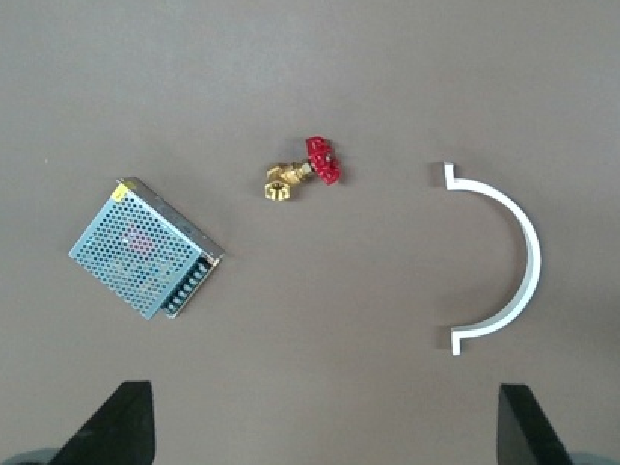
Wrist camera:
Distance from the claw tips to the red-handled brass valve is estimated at 41.6 centimeters.
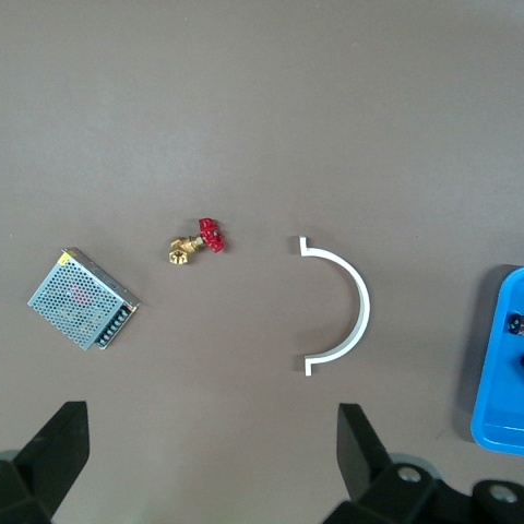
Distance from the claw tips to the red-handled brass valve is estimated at 41.5 centimeters.
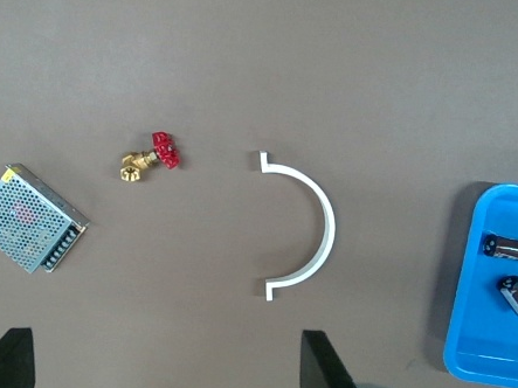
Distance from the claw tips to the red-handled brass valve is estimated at 43.7 centimeters.
